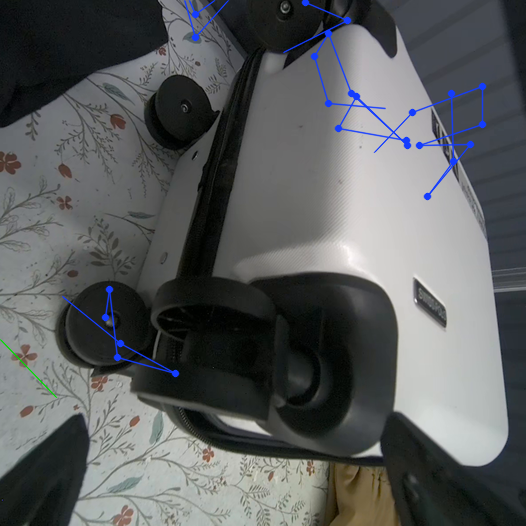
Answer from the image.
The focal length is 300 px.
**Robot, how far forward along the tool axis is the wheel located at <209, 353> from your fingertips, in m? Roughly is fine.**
0.03 metres

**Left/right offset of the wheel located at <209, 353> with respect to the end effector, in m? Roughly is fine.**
left: 0.01 metres

